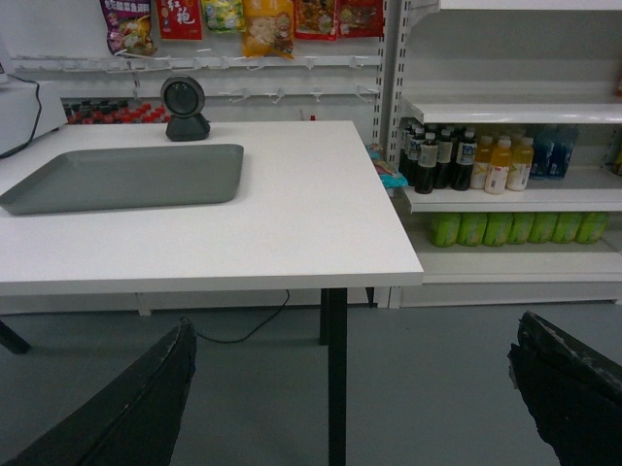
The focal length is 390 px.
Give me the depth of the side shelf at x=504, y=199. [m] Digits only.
1.34

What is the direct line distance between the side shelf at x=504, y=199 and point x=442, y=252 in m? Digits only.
0.31

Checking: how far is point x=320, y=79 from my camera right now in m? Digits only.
1.43

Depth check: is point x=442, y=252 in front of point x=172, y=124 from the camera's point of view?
no

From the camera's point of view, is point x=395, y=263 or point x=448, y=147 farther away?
point x=448, y=147

